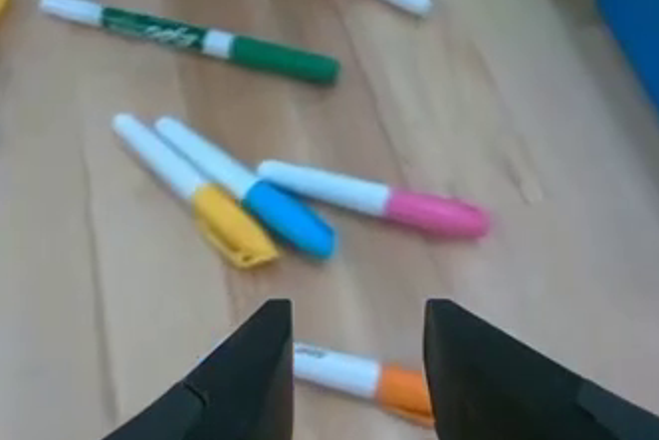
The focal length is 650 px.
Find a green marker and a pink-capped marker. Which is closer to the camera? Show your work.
Green marker: pixel (265, 56), depth: about 27.2 cm
Pink-capped marker: pixel (442, 216), depth: about 23.7 cm
Comparison: 23.7 < 27.2
Answer: pink-capped marker
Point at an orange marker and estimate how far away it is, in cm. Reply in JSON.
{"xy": [389, 385], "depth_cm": 20.8}
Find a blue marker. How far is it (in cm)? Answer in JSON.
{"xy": [291, 220], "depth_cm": 23.5}
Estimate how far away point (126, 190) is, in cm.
25.1
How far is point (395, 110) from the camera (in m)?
0.271
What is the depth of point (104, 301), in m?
0.230
